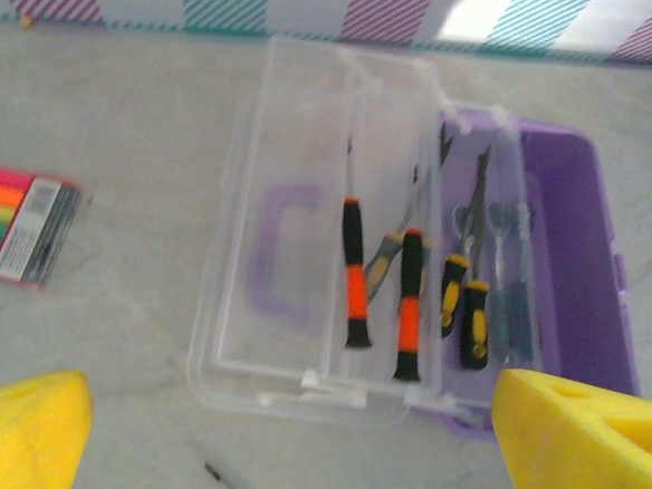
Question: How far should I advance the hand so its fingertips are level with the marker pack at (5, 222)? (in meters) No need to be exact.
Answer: 0.25 meters

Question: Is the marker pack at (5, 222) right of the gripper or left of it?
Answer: left

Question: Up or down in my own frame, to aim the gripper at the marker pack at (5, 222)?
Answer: down

